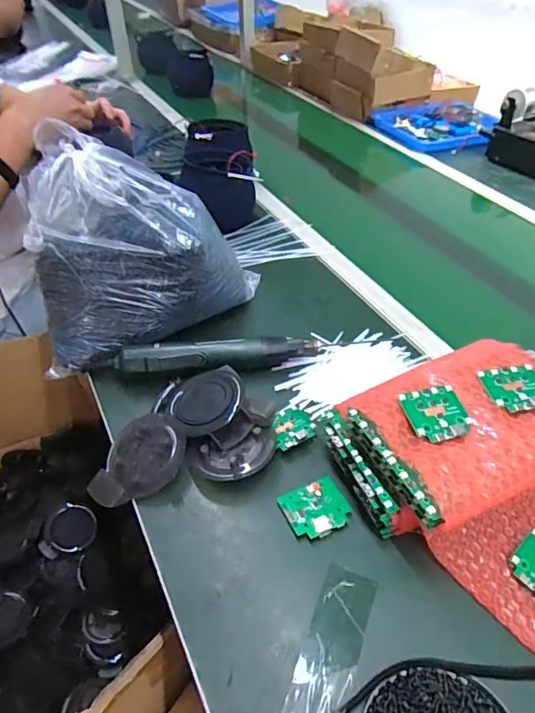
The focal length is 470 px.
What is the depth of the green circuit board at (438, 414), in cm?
41.8
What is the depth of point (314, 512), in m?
0.447
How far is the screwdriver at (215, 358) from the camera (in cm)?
56.5
